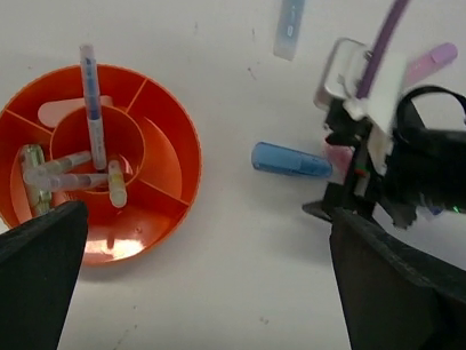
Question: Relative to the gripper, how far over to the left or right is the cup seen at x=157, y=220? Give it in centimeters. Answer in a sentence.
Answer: The horizontal offset in the image from the tool tip to the cup seen at x=157, y=220 is 5.1 centimeters to the left.

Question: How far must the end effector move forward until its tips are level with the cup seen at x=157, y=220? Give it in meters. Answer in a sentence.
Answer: The axial distance from the jaws to the cup seen at x=157, y=220 is 0.121 meters.

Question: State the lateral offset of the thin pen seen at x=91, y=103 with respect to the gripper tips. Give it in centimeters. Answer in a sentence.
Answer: Laterally, the thin pen seen at x=91, y=103 lies away from the gripper tips by 8.0 centimeters to the left.

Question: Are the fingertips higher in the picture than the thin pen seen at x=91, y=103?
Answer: No.

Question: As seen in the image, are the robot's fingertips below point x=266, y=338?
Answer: No.

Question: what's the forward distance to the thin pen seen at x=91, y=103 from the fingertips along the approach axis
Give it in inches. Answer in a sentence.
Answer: Ignoring sideways offset, the thin pen seen at x=91, y=103 is ahead of the fingertips along the tool axis by 5.1 inches.

